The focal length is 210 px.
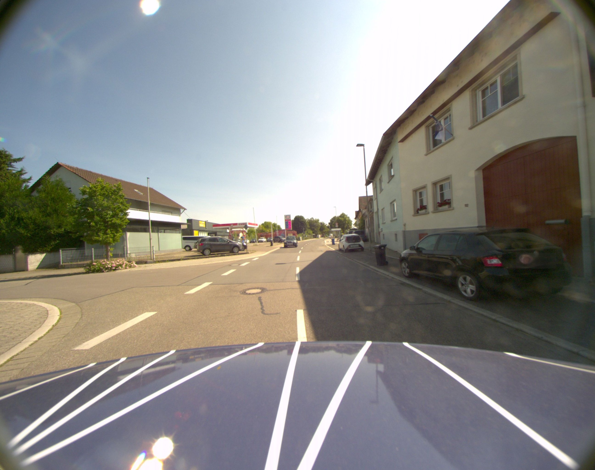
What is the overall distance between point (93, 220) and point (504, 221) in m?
20.2

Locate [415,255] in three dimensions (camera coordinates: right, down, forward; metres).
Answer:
(3.42, 0.52, 6.11)

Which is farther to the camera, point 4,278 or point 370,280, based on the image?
point 4,278

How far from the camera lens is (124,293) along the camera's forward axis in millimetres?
7044

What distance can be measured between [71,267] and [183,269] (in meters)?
10.7

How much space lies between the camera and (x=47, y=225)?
1677cm

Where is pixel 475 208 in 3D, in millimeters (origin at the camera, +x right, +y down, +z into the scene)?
(6341, -1031, 7499)

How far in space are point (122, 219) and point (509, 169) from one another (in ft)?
65.1

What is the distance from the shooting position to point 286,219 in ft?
184

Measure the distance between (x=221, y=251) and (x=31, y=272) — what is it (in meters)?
13.4

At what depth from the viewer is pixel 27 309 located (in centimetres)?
565

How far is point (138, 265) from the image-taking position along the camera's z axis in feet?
51.7

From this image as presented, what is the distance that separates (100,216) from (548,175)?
2040 centimetres

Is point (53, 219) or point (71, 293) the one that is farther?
point (53, 219)

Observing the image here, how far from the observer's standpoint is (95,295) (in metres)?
6.96

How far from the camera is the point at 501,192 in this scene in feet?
22.5

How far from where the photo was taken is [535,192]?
593cm

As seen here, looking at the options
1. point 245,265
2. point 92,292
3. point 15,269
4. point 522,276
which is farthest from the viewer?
point 15,269

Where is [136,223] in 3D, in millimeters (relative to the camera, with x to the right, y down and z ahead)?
(-15905, -1336, 20437)

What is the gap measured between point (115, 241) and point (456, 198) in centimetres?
1873

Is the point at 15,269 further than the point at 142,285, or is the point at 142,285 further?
the point at 15,269

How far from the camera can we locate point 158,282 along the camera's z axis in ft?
28.2

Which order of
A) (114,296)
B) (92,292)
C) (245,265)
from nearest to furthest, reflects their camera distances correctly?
1. (114,296)
2. (92,292)
3. (245,265)
